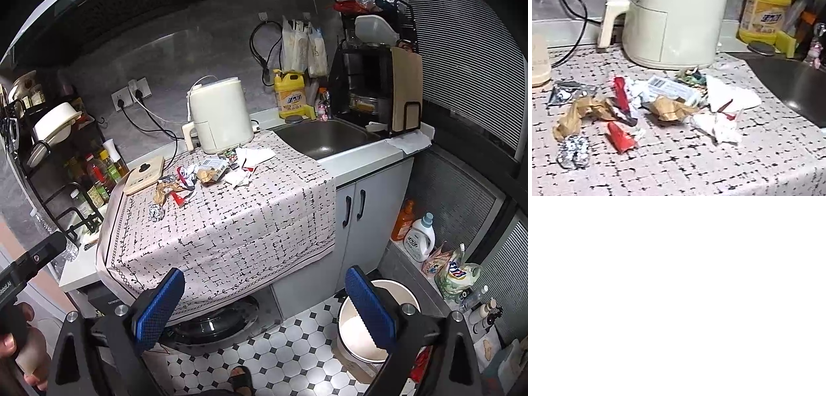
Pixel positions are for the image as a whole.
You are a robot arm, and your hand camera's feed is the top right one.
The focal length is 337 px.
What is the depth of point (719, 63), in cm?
79.2
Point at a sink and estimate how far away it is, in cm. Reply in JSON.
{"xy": [814, 87], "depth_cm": 97.7}
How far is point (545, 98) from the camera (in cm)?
55.9
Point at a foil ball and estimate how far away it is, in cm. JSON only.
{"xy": [574, 151], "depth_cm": 45.7}
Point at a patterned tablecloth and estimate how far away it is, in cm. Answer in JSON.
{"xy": [645, 191], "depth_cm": 43.2}
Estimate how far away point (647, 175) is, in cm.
45.5
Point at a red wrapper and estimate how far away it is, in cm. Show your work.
Location: (621, 136)
Opposite edges: (608, 122), (629, 149)
Size in pixels = √((629 - 608)² + (149 - 122)²) = 34 px
True size ≈ 5.0 cm
Distance from the camera = focal length × true size / size in pixels = 337 × 5.0 / 34 = 49.6 cm
